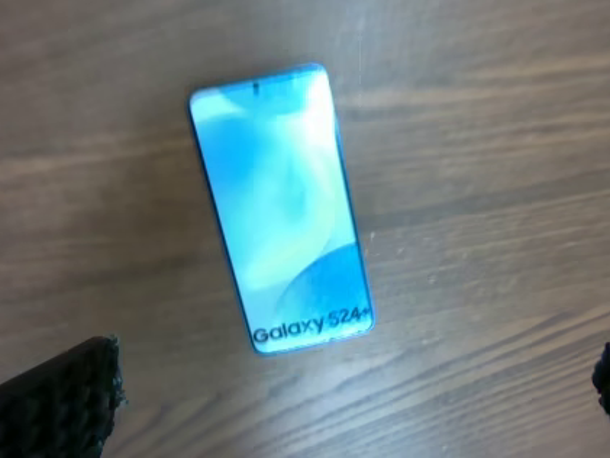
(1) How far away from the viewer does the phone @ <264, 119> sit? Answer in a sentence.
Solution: Seen from the camera, the phone @ <264, 119> lies at a depth of 248mm.
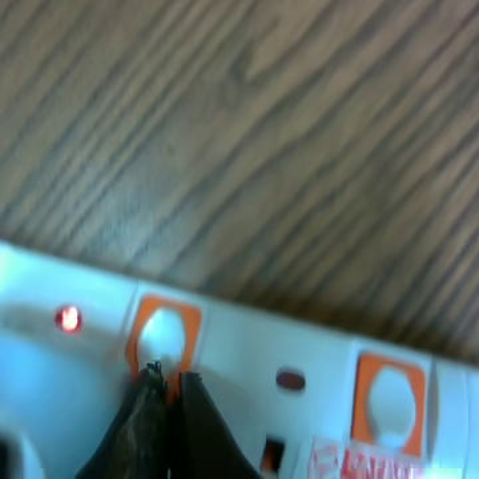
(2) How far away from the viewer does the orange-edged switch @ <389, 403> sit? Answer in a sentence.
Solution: Seen from the camera, the orange-edged switch @ <389, 403> lies at a depth of 97mm.
